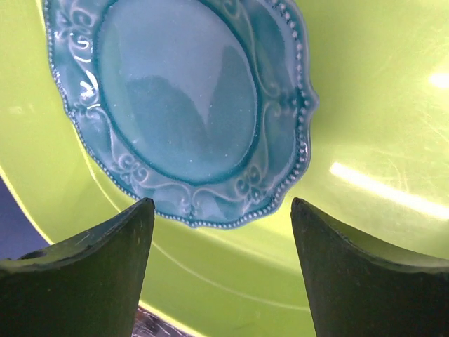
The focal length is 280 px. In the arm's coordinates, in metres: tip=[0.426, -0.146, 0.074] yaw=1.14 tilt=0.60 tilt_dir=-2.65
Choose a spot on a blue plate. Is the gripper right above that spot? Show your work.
Blue plate: at (189, 96)
Going straight down, the gripper lands at: (253, 174)
Gap right in the image ≈ -0.054 m
Gap up in the image ≈ 0.042 m
Image right, in the arm's axes = (cos(yaw), sin(yaw)) = (cos(1.14), sin(1.14)) = (0.418, 0.909)
Image up, in the arm's axes = (-sin(yaw), cos(yaw)) = (-0.909, 0.418)
Move = gap right × image right + gap up × image up = -0.054 × (0.418, 0.909) + 0.042 × (-0.909, 0.418) = (-0.061, -0.032) m
Goal = tip + move = (0.426, -0.146) + (-0.061, -0.032) = (0.365, -0.178) m
Distance to move = √((-0.061)² + (-0.032)²) = 0.069 m
Lined up (within 0.02 m)? 0.069 ≥ 0.02, so no
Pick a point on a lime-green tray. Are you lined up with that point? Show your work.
Lime-green tray: at (377, 173)
Going straight down, the gripper lands at: (253, 174)
Gap right in the image ≈ 0.071 m
Gap up in the image ≈ 0.009 m
Image right, in the arm's axes = (cos(yaw), sin(yaw)) = (cos(1.14), sin(1.14)) = (0.418, 0.909)
Image up, in the arm's axes = (-sin(yaw), cos(yaw)) = (-0.909, 0.418)
Move = gap right × image right + gap up × image up = 0.071 × (0.418, 0.909) + 0.009 × (-0.909, 0.418) = (0.021, 0.068) m
Goal = tip + move = (0.426, -0.146) + (0.021, 0.068) = (0.447, -0.078) m
Distance to move = √(0.021² + 0.068²) = 0.071 m
Lined up (within 0.02 m)? 0.071 ≥ 0.02, so no
